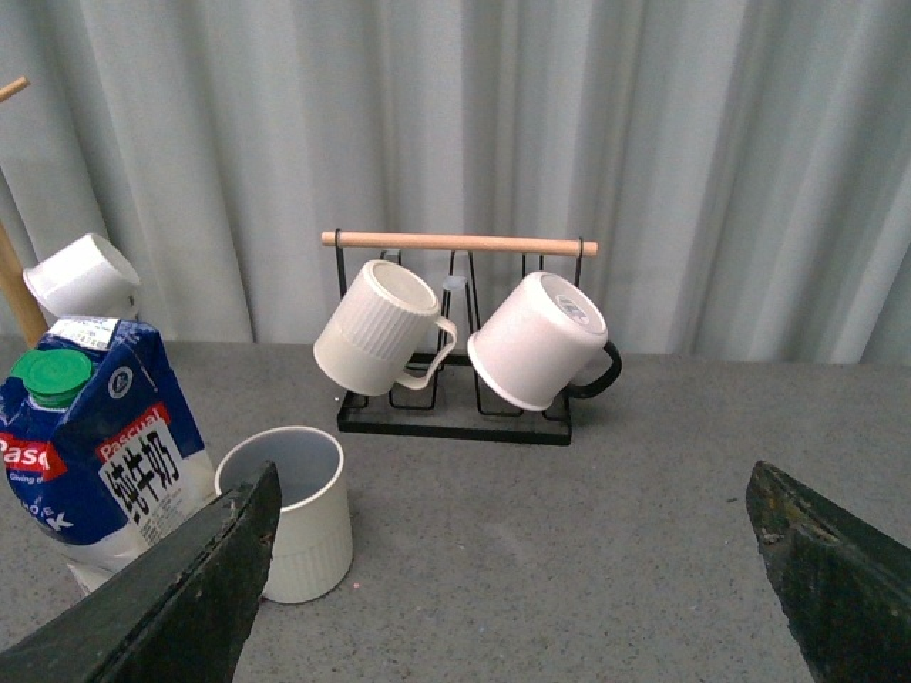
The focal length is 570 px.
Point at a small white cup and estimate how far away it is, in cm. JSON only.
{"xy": [311, 548], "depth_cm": 36.7}
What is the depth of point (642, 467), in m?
0.513
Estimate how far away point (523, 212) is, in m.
0.651
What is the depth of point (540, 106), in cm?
58.1
